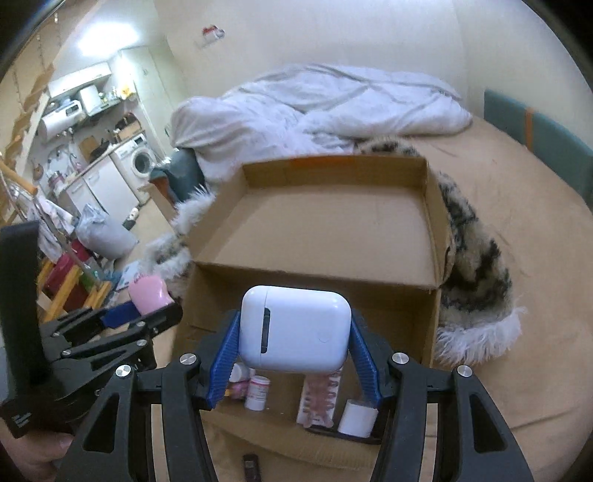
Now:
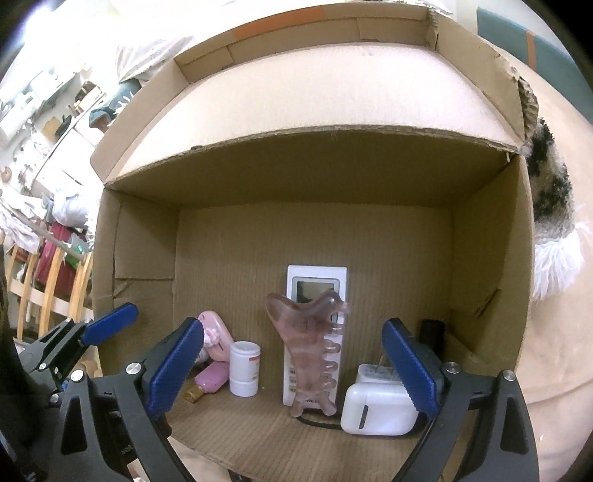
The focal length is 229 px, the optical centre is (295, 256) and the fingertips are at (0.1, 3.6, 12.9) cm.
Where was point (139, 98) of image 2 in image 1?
[220, 200]
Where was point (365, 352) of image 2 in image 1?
[352, 392]
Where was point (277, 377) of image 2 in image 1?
[290, 403]
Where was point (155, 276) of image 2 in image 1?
[213, 329]
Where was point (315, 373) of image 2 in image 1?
[322, 399]
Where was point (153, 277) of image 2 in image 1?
[212, 329]
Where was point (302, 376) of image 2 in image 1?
[314, 402]
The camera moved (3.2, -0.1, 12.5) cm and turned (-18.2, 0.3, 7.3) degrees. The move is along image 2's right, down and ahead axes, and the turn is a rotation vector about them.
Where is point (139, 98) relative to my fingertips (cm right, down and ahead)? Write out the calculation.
Same point in image 1: (220, 200)
Lens distortion: too large to triangulate
Depth ≈ 15.2 cm
Right of the camera ≈ -16.2 cm
Down from the camera ≈ -16.6 cm
Offset = (right, down, depth) − fingertips = (-16.2, -16.6, 15.2) − (0.1, 3.6, 12.9) = (-16.3, -20.2, 2.3) cm
Is that point where the fingertips would close? no
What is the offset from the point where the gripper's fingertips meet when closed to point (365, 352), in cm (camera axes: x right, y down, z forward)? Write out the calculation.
Same point in image 1: (352, 392)
Lens distortion: too large to triangulate
Depth ≈ 16.4 cm
Right of the camera ≈ 5.6 cm
Down from the camera ≈ 7.5 cm
Offset = (right, down, depth) − fingertips = (5.6, 7.5, 16.4) − (0.1, 3.6, 12.9) = (5.5, 3.9, 3.5) cm
Is that point where the fingertips would close? no
